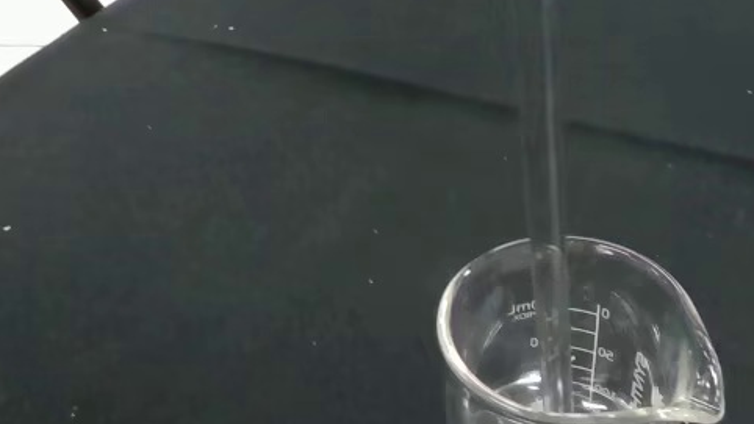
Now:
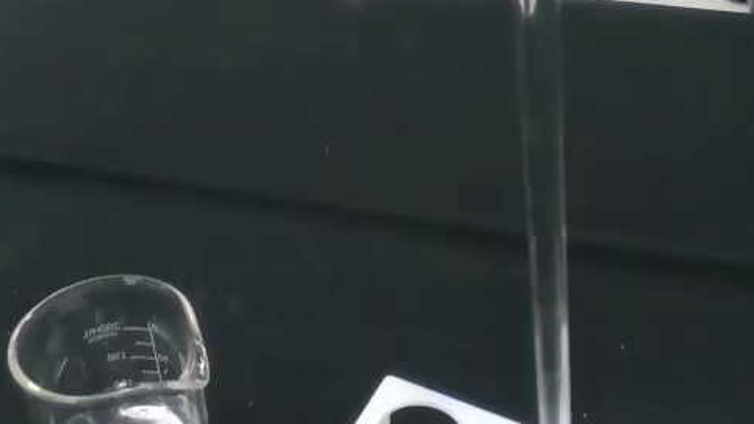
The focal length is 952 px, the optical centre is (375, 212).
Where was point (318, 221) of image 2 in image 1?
[750, 183]
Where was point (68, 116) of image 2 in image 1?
[423, 32]
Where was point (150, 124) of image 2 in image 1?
[520, 46]
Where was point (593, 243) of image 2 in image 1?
out of view
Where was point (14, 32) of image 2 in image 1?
out of view
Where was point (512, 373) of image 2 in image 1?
out of view
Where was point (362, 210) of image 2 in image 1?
out of view
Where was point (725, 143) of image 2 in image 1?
out of view
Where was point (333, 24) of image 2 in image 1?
out of view
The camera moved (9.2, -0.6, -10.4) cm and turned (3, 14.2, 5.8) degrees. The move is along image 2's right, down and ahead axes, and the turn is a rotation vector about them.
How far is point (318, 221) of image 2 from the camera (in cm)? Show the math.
Match in image 1: (750, 183)
Lens distortion: small
With the camera's turn undone = (750, 183) rotated by (-3, -14.2, -5.8) degrees = (495, 209)
Shift in x = 495 - 318 = 177 px
Pixels from centre = 495 - 375 = 120 px
Depth = (focal length * move right - pixels from centre * move ahead) / shift = (952 * 9.2 - 120 * (-10.4)) / 177 = (8758.4 - (-1248)) / 177 = 10006.4 / 177 = 56.5 cm
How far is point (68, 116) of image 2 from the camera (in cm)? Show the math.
Match in image 1: (423, 32)
Lens distortion: small
With the camera's turn undone = (423, 32) rotated by (-3, -14.2, -5.8) degrees = (169, 88)
Shift in x = 169 - 68 = 101 px
Pixels from centre = 169 - 375 = -206 px
Depth = (focal length * move right - pixels from centre * move ahead) / shift = (952 * 9.2 - (-206) * (-10.4)) / 101 = (8758.4 - 2142.4) / 101 = 6616 / 101 = 65.5 cm
